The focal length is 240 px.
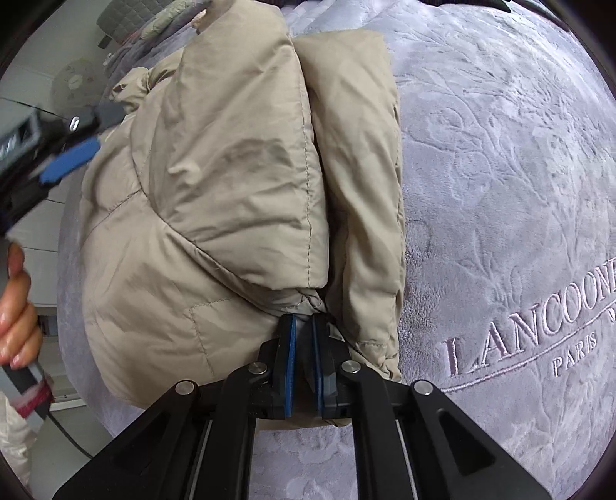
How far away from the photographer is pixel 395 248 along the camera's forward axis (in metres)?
0.092

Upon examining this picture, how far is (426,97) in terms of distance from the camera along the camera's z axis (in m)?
0.128

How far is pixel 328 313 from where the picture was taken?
0.361ft

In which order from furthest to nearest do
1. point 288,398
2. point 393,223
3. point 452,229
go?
point 452,229, point 393,223, point 288,398

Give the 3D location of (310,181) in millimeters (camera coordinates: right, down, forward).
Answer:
(3, -34, 95)

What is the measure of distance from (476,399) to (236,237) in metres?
0.153

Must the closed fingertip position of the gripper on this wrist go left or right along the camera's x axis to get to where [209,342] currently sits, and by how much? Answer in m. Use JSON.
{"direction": "left", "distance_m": 0.048}

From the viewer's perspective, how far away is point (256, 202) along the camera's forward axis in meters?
0.095

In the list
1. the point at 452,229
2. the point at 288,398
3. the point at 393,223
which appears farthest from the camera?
the point at 452,229

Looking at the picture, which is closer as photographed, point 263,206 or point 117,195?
point 263,206

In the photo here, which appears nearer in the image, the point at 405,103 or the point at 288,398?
the point at 288,398

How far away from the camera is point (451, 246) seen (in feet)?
0.380

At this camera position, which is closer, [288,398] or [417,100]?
[288,398]

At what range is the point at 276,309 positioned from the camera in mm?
109

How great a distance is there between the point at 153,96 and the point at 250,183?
13.7 cm

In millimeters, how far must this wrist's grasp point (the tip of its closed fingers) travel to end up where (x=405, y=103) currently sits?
172

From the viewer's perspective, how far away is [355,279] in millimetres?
94

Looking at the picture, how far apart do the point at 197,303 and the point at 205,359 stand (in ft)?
0.099

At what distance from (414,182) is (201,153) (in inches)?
4.88

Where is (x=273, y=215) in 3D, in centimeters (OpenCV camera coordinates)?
(-1.2, -1.9, 9.5)

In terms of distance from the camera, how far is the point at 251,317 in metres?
0.112

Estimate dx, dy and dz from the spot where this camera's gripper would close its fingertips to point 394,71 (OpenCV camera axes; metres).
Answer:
(0.077, -0.199, 0.011)

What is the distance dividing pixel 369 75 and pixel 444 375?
16.0 cm

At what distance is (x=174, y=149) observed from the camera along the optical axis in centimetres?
10.6

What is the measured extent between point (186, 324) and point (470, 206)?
0.572ft

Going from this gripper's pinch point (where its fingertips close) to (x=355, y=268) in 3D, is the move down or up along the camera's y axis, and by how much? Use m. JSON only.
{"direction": "up", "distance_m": 0.034}

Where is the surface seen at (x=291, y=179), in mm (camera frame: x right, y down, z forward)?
(-4, -34, 93)
